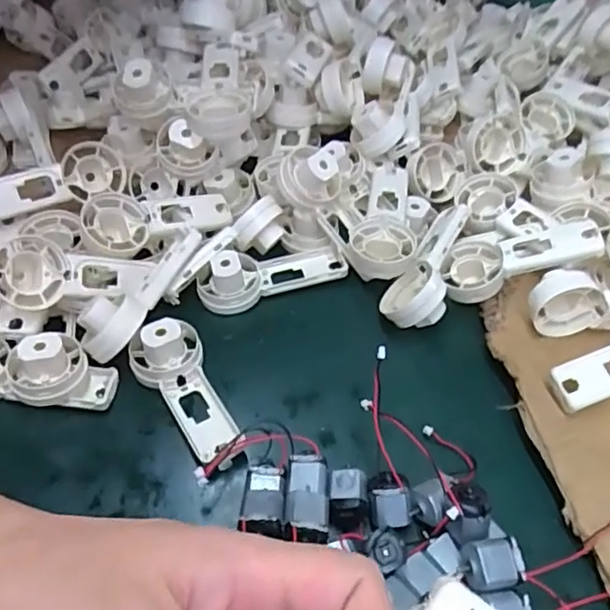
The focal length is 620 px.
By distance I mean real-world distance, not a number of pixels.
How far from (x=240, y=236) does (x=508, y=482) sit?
20.3 centimetres

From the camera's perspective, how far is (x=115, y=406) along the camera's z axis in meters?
0.331

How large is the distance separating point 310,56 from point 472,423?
27.6 centimetres

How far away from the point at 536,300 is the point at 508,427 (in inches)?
2.89

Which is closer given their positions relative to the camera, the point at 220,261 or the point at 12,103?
the point at 220,261

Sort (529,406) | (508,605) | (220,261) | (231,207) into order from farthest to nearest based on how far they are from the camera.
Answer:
(231,207), (220,261), (529,406), (508,605)

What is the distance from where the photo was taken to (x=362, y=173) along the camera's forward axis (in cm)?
42.5

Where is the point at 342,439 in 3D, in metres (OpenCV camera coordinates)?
(0.020, 0.070, 0.321)

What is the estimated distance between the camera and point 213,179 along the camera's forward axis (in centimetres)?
41.1

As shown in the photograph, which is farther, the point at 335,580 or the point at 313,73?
the point at 313,73

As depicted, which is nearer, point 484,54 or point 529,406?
point 529,406

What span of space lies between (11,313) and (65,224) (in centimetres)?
8.2

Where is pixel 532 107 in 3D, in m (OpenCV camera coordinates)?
(0.168, -0.145, 0.454)

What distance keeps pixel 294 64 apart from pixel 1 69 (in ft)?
0.953

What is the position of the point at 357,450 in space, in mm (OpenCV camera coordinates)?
(26, 74, 312)

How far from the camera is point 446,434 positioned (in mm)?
324

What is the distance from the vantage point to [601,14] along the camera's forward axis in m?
0.465

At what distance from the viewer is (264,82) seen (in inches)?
16.82

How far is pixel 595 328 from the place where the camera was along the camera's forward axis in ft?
1.162

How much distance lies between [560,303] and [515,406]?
0.070m

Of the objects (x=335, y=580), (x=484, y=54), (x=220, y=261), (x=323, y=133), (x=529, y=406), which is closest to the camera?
(x=335, y=580)

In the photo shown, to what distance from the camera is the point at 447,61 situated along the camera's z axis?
48.8 cm

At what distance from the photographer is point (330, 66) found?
1.433 feet
